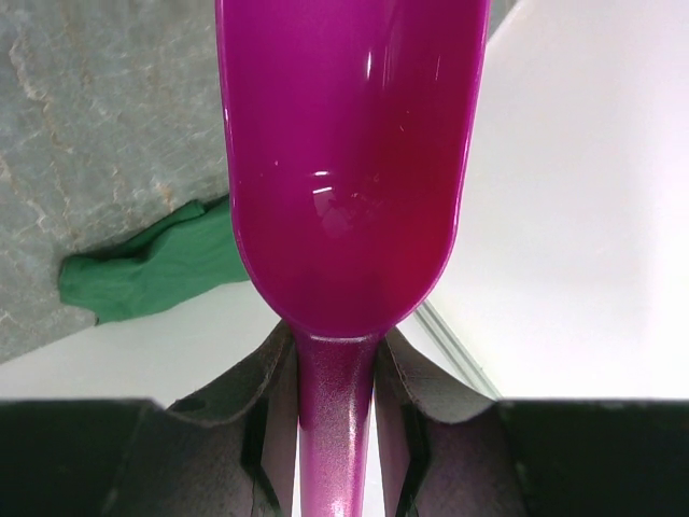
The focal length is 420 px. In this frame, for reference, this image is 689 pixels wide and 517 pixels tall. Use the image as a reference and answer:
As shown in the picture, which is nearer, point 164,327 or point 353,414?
point 353,414

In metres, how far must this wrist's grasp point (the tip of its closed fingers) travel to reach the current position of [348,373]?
0.034

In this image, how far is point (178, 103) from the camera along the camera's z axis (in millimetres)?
319

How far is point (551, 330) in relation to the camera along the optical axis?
2.158ft

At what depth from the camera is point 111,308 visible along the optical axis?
482 millimetres

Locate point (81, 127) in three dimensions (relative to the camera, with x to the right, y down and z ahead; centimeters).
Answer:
(-17.8, -9.0, 28.4)

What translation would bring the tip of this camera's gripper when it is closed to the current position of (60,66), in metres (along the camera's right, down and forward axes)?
(-0.162, -0.133, 0.093)

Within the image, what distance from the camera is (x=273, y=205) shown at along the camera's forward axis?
10.7 cm

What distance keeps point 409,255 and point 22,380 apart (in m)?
0.580

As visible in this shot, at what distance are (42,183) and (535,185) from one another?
0.574 metres

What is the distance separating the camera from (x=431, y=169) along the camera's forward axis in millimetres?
103

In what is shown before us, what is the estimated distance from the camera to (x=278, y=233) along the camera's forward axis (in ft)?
0.357

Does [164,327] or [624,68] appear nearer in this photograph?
[624,68]

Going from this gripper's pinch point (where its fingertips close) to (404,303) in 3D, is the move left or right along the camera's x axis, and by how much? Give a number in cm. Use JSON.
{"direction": "right", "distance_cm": 1.8}

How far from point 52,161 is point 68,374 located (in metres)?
0.346

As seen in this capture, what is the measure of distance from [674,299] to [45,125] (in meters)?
0.674

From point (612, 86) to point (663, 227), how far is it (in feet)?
0.593

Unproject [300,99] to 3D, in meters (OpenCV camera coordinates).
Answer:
(-0.010, -0.037, 0.098)

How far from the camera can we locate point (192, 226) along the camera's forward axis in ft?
1.432

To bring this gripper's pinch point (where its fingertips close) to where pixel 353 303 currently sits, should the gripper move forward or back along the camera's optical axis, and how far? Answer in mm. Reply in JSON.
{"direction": "back", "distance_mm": 40}

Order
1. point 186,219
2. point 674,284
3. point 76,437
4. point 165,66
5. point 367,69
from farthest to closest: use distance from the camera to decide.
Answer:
point 674,284 → point 186,219 → point 165,66 → point 367,69 → point 76,437

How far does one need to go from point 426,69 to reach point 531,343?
2.267 feet

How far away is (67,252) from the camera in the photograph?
382 mm

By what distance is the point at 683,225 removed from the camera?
49.0 centimetres

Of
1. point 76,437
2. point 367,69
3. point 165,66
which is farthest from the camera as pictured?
point 165,66

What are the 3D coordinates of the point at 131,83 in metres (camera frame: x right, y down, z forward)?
(-0.141, -0.118, 0.279)

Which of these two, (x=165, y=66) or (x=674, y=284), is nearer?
(x=165, y=66)
